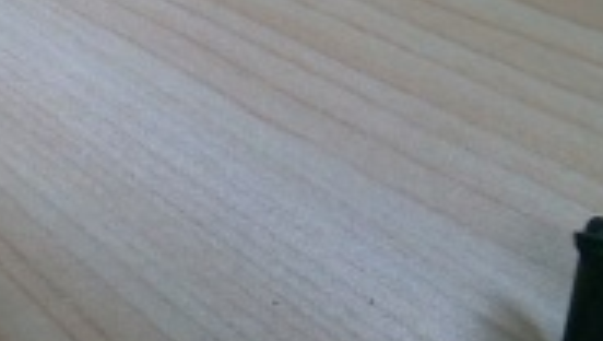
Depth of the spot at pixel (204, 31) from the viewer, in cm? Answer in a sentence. The spot at pixel (204, 31) has a depth from the camera of 12.4 cm.
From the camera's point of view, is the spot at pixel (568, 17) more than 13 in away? No
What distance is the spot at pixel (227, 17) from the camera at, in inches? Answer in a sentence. The spot at pixel (227, 17) lies at roughly 5.0 in from the camera.
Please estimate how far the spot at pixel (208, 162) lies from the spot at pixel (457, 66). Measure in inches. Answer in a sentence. The vector from the spot at pixel (208, 162) to the spot at pixel (457, 66) has a length of 1.8 in.
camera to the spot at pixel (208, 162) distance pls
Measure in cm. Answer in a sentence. The distance between the lens and the spot at pixel (208, 162) is 11.2 cm.
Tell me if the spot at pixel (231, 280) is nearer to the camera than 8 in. Yes
